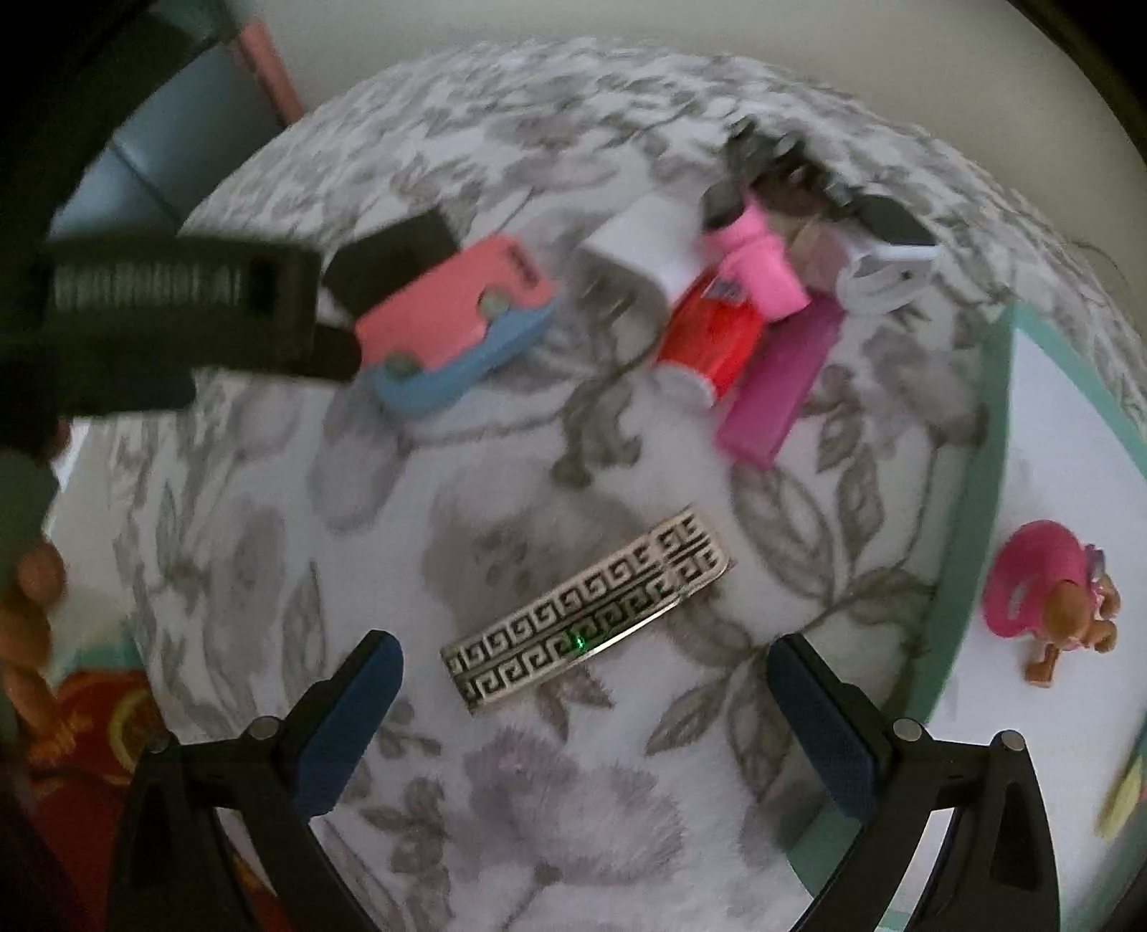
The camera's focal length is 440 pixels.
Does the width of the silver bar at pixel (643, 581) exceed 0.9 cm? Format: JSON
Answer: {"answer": true}
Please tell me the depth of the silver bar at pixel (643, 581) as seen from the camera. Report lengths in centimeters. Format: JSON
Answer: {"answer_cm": 11.9}
